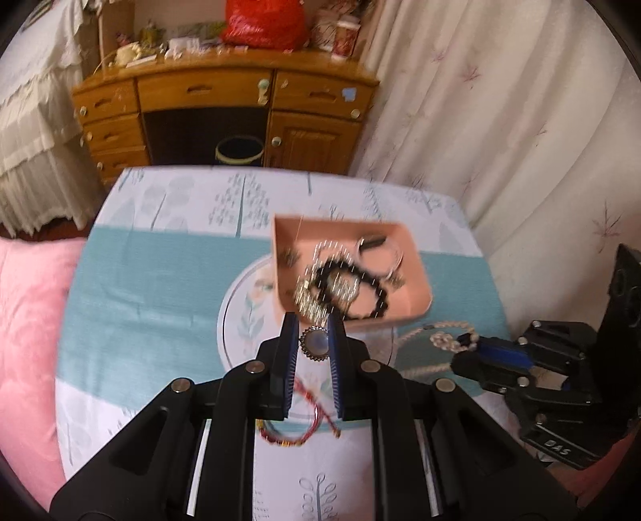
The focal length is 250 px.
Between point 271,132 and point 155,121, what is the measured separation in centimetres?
58.7

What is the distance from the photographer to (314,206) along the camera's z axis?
372 millimetres

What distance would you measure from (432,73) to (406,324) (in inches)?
25.76

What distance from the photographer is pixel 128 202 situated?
12.01 inches

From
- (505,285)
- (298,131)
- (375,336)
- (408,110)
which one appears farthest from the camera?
(298,131)

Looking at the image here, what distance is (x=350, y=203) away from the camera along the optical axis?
394 mm

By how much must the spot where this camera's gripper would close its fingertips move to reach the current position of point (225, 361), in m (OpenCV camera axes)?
(-0.092, 0.075, 0.097)

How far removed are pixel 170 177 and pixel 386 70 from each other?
0.86 metres

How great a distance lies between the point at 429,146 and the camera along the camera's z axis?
1.908 ft

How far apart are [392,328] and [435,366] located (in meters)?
0.08

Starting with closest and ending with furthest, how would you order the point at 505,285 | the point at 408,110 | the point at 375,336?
the point at 375,336, the point at 505,285, the point at 408,110

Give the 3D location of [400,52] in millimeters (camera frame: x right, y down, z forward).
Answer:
(301, -719, 616)

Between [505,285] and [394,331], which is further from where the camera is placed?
[505,285]

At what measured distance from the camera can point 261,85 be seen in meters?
0.73

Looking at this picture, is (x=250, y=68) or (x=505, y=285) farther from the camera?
(x=250, y=68)

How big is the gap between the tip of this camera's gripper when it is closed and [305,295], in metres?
0.16

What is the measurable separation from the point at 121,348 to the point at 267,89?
915mm

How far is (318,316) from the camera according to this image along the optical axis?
0.897 feet

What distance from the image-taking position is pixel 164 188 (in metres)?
0.33

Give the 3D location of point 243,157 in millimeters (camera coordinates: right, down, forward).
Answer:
(-347, -475, 1103)

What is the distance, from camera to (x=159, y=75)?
1.900 feet

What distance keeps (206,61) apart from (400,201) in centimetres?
81.1

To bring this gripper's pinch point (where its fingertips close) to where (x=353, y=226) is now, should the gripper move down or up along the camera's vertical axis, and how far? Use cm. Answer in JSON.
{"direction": "up", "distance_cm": 7.2}

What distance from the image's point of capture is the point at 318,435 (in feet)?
0.66

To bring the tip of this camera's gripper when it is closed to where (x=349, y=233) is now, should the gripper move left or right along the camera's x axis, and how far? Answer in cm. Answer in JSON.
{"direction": "right", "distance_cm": 4.6}

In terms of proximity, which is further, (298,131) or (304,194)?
(298,131)

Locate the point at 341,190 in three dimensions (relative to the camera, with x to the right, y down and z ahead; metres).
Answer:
(0.045, -0.110, 0.408)
